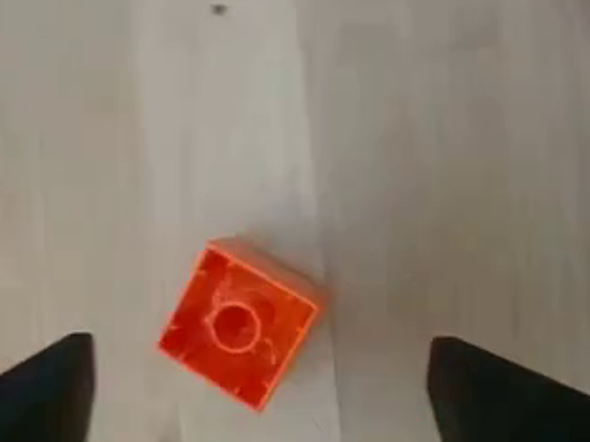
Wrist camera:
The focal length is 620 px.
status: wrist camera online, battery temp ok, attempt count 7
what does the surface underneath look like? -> it's a pale, greyish surface with plank-like seams and a small dark spot near the top.
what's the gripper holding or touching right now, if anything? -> nothing, it's empty
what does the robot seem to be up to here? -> it looks like it's lining up to pick up a small orange block.
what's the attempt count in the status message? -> 7 attempts
depth from camera for the tiny orange block near (239, 323)
I need it in mm. Number only. -> 149
